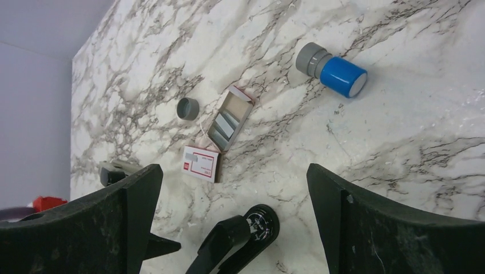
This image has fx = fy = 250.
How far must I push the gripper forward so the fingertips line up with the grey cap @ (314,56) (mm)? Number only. 120
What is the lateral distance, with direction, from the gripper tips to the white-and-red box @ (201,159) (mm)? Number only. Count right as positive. -52
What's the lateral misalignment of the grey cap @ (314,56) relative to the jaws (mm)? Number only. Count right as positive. 69
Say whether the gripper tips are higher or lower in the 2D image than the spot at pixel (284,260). Higher
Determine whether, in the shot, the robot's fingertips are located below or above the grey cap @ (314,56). Below
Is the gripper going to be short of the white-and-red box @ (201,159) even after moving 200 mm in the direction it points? Nope
